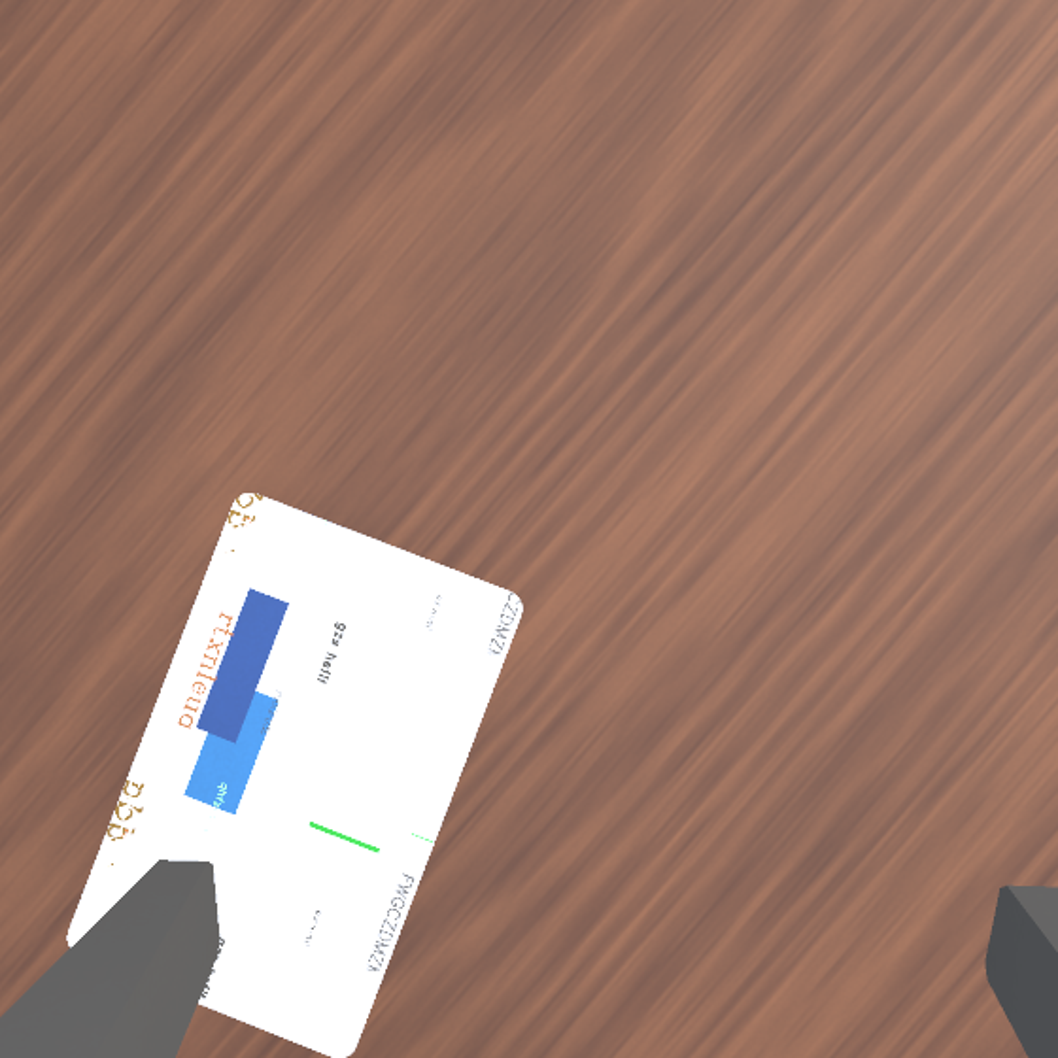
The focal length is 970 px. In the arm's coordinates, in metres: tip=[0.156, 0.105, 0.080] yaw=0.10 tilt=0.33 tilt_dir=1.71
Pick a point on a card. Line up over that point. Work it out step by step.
Card: at (307, 760)
Going straight down, the gripper lands at: (593, 843)
Offset right in the picture ≈ -0.050 m
Offset up in the picture ≈ 0.013 m
Picture right, in the arm's axes = (cos(yaw), sin(yaw)) = (cos(0.10), sin(0.10)) = (0.995, 0.100)
Picture up, in the arm's axes = (-sin(yaw), cos(yaw)) = (-0.100, 0.995)
Move = offset right × picture right + offset up × picture up = -0.050 × (0.995, 0.100) + 0.013 × (-0.100, 0.995) = (-0.051, 0.008) m
New position = tip + move = (0.156, 0.105) + (-0.051, 0.008) = (0.105, 0.113) m
Length of the move = √((-0.051)² + 0.008²) = 0.052 m
Lined up already (within 0.02 m)? 0.052 ≥ 0.02, so no
